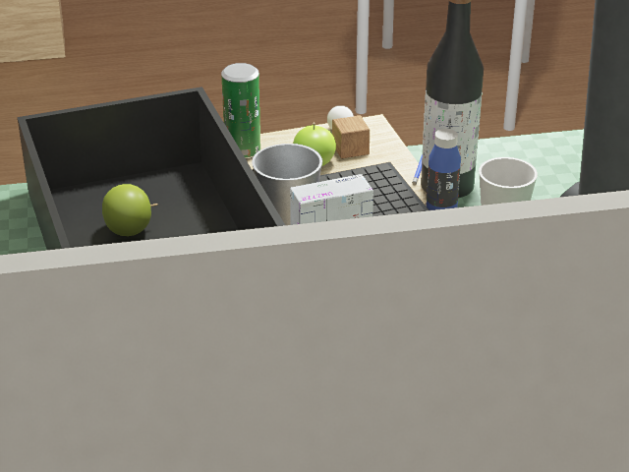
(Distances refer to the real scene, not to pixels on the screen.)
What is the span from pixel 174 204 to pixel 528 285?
3.251 feet

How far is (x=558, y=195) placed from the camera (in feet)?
6.027

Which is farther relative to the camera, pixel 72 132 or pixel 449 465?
pixel 72 132

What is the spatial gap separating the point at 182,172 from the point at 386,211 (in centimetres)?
31.3

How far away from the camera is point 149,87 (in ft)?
11.393

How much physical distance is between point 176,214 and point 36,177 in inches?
8.40

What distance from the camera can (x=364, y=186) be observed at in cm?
151.4

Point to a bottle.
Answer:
[443,171]

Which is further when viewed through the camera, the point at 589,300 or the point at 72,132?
the point at 72,132

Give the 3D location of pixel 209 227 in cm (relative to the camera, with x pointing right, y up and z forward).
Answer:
(-14.1, 1.1, 176.4)

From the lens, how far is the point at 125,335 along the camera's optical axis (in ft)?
2.774

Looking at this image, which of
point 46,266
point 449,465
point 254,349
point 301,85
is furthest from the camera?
point 301,85

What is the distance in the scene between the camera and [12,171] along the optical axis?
3.123 m

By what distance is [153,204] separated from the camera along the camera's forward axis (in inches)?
71.35

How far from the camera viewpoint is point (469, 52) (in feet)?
5.643

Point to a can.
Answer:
(242, 106)

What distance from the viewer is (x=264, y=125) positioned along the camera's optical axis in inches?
130.12

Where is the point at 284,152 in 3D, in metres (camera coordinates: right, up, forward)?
(-0.040, 0.111, 1.745)

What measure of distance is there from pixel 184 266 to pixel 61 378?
11.6 centimetres
